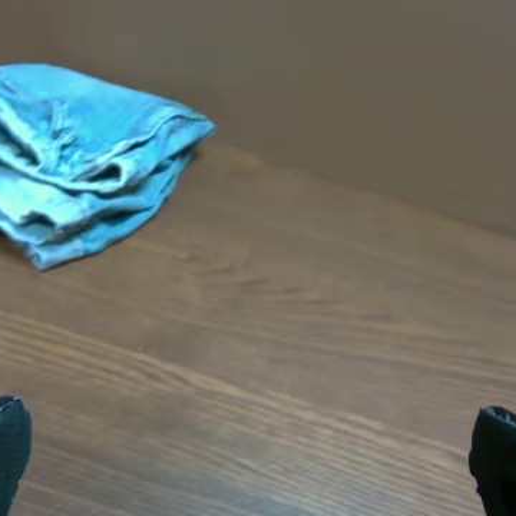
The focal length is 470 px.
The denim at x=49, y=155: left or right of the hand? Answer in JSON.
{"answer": "left"}

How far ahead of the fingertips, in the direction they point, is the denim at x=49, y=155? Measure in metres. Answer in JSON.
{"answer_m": 0.342}

